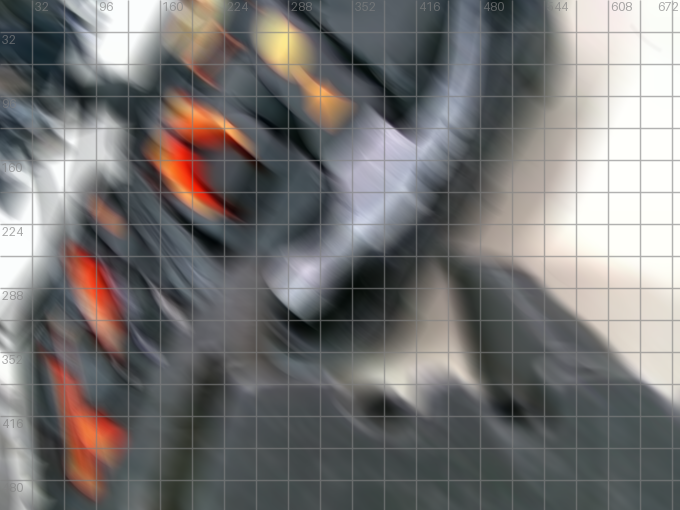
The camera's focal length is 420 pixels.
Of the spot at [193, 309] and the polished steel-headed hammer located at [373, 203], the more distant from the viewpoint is the polished steel-headed hammer located at [373, 203].
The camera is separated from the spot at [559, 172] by 122 millimeters.
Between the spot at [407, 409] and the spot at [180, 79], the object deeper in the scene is the spot at [180, 79].
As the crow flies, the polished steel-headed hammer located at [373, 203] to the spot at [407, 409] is 79 millimeters.
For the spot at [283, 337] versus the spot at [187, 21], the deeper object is the spot at [187, 21].
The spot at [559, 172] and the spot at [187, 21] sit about 237 millimeters from each other.
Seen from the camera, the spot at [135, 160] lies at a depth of 255 millimeters.
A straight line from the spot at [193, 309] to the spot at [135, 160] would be 205 millimeters long.
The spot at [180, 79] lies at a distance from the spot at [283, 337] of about 197 millimeters.
